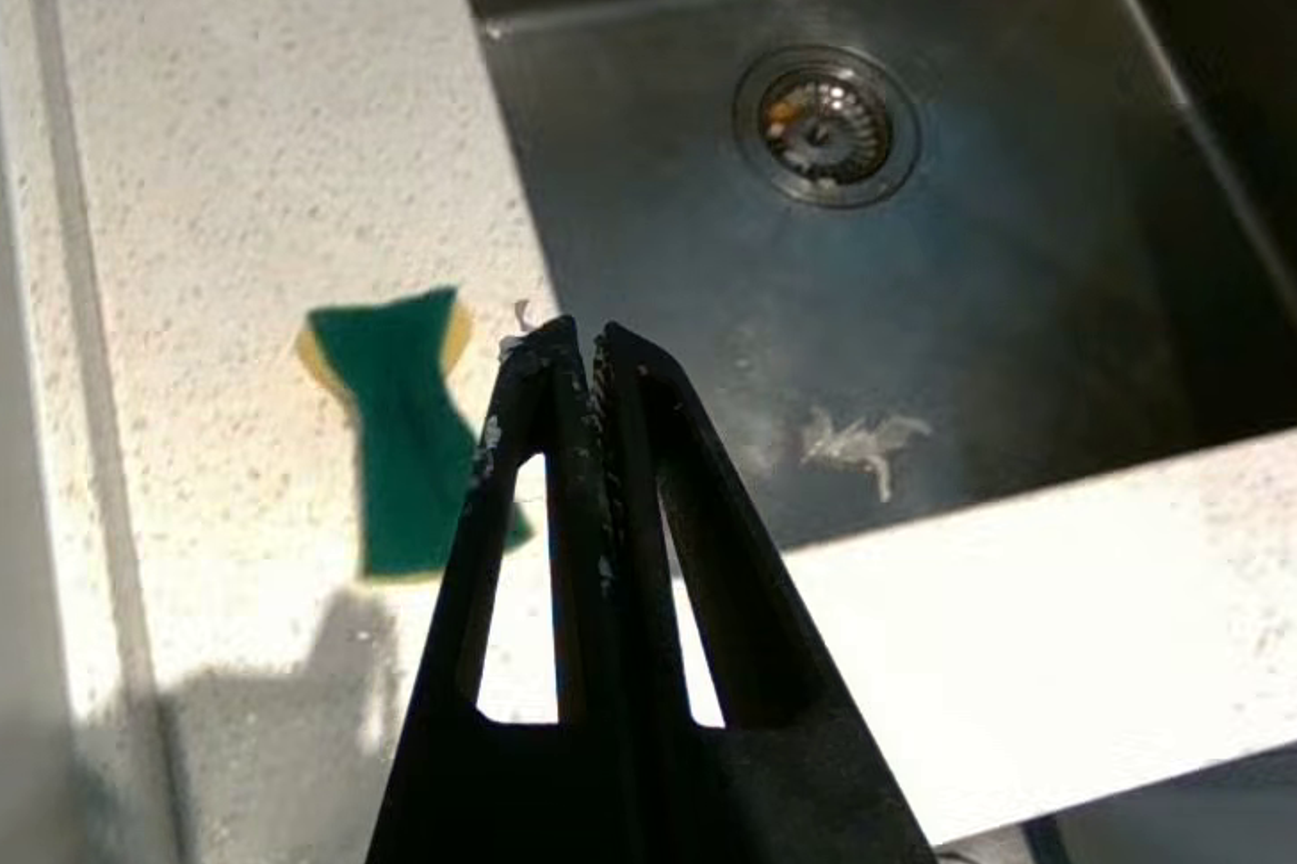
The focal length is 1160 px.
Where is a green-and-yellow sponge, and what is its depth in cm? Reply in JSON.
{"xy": [407, 446], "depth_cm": 37.2}
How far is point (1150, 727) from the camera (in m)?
0.37
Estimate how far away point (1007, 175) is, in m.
0.71
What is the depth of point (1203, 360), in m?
0.67
